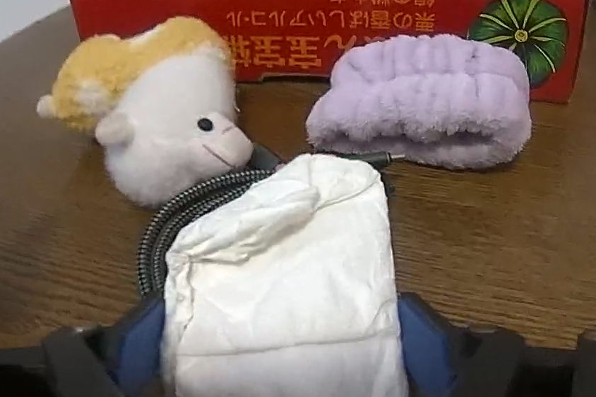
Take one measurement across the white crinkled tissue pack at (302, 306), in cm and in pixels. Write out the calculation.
Actual span ≈ 5.3 cm
Endpoints: (164, 306), (397, 306)
Apparent span = 397 − 164 = 233 px
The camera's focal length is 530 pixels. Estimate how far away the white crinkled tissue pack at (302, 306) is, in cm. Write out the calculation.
Depth = focal length × actual span ÷ apparent span = 530 × 5.3 ÷ 233 = 12.1 cm
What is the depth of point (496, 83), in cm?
20.9
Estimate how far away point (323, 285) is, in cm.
12.0
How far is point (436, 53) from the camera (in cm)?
22.9
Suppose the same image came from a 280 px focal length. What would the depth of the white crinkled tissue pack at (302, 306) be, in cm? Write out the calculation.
Depth = focal length × actual span ÷ apparent span = 280 × 5.3 ÷ 233 = 6.4 cm
